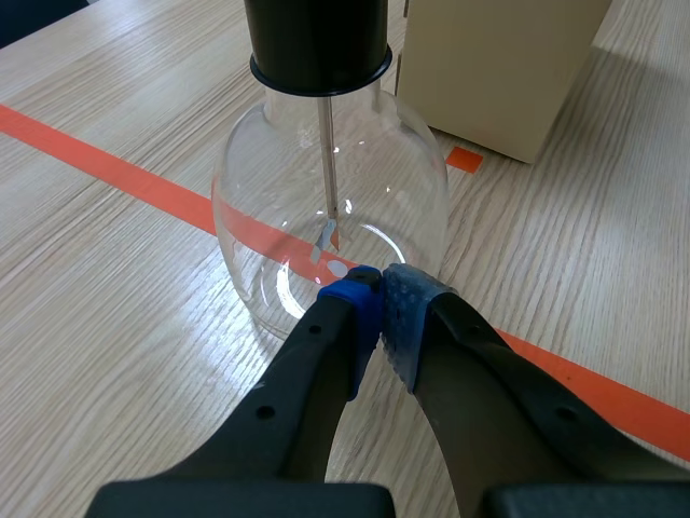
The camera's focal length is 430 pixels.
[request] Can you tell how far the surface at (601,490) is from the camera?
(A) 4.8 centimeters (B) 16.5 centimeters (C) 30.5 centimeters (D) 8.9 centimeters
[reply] A
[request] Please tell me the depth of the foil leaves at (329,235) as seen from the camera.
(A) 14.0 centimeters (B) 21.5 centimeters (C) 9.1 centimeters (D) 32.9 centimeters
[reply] A
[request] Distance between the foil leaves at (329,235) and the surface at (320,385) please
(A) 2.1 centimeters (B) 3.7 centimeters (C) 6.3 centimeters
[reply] C
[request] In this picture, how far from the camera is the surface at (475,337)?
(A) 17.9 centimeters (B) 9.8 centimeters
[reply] B
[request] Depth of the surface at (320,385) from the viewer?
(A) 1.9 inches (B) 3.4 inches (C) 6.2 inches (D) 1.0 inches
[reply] B
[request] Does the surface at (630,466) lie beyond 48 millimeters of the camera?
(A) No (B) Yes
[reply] B
